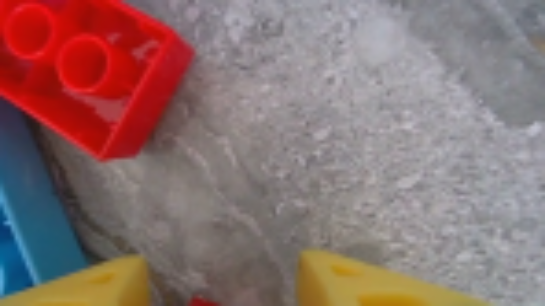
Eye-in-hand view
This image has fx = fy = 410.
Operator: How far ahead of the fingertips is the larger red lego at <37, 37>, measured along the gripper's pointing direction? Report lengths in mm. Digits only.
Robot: 25
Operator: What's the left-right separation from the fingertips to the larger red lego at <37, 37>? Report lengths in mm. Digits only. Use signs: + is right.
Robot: -43
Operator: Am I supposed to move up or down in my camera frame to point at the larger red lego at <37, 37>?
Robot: up
